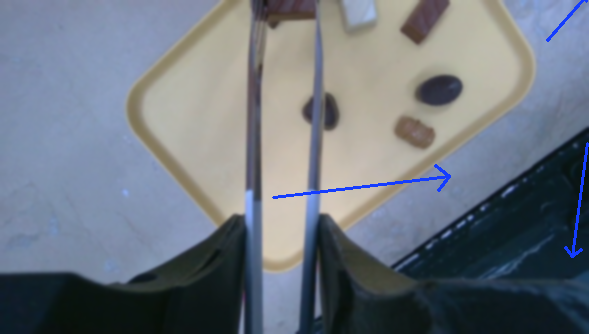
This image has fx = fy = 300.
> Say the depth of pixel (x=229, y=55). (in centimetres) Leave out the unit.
26
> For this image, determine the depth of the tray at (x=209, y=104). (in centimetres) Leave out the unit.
27
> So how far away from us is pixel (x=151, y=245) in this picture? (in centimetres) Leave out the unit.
30
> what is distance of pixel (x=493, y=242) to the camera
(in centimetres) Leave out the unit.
28
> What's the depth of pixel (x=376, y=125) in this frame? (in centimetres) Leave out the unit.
27
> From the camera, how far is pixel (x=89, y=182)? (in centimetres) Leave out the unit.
29
